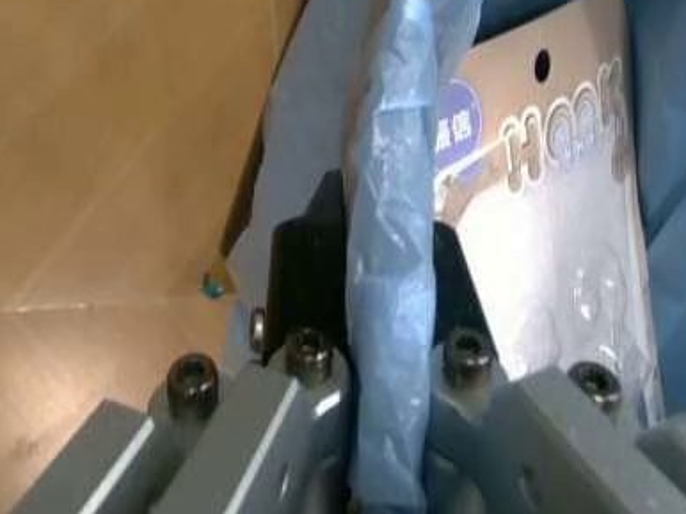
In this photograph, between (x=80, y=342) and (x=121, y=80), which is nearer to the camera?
(x=80, y=342)

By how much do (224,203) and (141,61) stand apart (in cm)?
21.7

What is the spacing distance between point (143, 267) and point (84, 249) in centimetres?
8.2

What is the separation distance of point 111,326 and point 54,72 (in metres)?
0.306

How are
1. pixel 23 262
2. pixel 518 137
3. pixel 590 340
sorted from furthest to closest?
pixel 23 262
pixel 590 340
pixel 518 137

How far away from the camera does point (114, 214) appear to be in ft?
2.639

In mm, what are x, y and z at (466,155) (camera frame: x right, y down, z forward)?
(37, -23, 175)

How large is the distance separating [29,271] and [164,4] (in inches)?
15.05

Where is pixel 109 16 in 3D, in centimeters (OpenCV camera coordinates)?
(-36.9, -28.4, 86.9)

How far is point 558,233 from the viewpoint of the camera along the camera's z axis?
0.656ft

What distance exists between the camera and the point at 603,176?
0.689ft

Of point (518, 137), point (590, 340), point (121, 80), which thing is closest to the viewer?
point (518, 137)

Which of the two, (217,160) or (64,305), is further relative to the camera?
(217,160)

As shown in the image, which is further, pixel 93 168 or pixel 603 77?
pixel 93 168

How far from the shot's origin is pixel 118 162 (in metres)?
0.823

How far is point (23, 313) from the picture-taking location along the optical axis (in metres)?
0.738

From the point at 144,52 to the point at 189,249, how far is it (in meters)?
0.254

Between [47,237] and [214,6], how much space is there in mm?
389

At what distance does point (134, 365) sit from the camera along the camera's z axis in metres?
0.768

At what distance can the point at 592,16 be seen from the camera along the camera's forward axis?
0.198 m

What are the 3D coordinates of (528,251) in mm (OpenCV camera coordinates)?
(61, -2, 193)

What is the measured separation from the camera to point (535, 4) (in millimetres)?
203

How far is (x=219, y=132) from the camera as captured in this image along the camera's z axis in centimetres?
88.5
